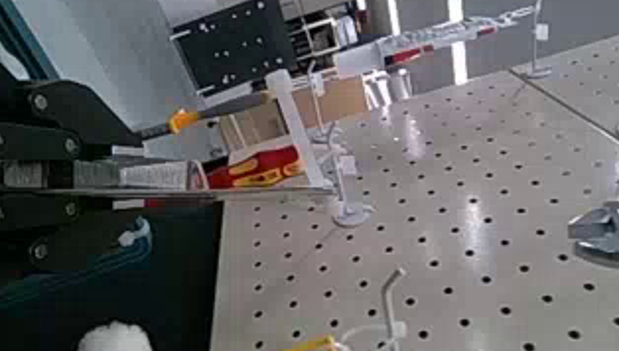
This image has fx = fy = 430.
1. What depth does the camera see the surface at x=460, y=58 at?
Somewhere near 13.3 feet.
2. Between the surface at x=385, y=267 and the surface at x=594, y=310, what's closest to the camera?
The surface at x=594, y=310 is closer.
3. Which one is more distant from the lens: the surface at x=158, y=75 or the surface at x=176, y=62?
The surface at x=176, y=62 lies farther out.
